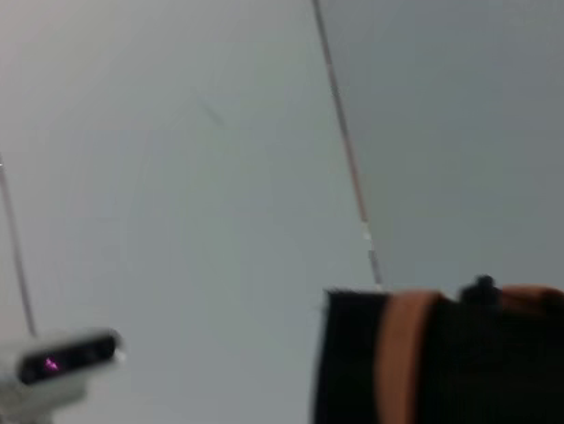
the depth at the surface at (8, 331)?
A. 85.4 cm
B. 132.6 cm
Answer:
A. 85.4 cm
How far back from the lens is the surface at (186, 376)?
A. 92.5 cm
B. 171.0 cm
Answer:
A. 92.5 cm
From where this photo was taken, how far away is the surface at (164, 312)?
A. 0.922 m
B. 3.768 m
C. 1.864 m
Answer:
A. 0.922 m
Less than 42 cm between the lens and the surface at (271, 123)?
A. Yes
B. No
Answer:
B. No
